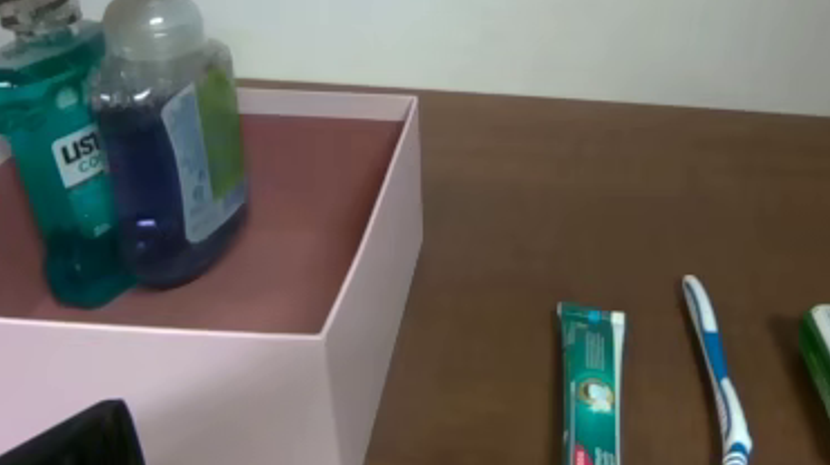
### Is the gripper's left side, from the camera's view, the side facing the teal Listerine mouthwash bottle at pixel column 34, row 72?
Yes

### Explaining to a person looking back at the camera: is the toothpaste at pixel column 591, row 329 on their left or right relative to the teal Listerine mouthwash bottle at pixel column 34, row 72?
Left

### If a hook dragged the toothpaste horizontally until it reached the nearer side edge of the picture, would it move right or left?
Right

